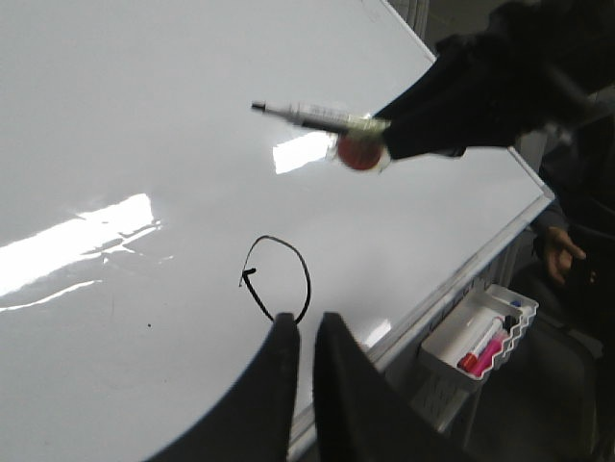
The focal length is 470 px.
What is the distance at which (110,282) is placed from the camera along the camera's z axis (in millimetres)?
296

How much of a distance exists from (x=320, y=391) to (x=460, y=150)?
0.218m

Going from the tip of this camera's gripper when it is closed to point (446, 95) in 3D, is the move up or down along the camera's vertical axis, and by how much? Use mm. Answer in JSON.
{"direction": "up", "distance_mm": 98}

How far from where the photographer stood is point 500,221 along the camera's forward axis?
624mm

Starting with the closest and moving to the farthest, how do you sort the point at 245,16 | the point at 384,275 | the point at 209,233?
the point at 209,233, the point at 384,275, the point at 245,16

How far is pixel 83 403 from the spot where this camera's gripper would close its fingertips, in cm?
19.3

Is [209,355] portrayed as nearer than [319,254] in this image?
Yes

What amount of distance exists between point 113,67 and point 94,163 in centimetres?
10.4

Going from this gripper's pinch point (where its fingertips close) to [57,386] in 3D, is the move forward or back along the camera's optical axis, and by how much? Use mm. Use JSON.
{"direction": "forward", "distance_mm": 134}

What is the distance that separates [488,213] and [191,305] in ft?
1.444

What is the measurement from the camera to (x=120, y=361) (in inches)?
10.80

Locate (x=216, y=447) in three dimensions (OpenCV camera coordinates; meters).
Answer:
(-0.012, 0.031, 0.062)

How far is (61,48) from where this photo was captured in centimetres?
37.5

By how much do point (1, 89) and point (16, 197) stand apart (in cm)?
8.8

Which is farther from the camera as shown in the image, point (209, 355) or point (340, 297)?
point (340, 297)

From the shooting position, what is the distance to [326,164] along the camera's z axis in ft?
1.615

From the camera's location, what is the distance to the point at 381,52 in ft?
2.374

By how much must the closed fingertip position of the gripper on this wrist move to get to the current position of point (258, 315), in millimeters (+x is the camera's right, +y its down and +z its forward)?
(-35, 42, 229)

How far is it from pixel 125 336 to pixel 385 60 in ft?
1.891

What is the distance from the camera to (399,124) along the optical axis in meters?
0.266

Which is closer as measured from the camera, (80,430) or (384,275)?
(80,430)

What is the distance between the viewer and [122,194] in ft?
1.099

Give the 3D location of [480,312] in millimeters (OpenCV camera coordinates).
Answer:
(256, 149, 706)

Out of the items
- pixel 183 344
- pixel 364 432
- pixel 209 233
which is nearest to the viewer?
pixel 364 432

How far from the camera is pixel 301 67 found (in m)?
0.569

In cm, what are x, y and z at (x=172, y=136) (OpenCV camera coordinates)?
(-11.2, -6.2, 39.2)

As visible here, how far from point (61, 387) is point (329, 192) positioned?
0.947 ft
